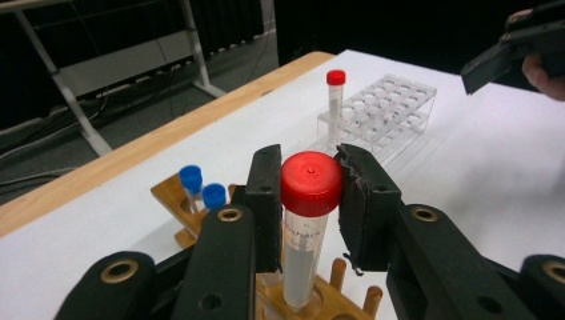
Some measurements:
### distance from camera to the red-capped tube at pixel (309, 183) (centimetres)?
8.2 cm

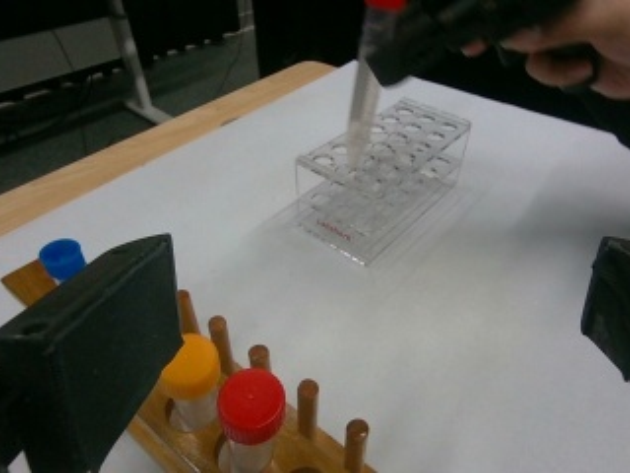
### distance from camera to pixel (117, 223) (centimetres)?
40.0 cm

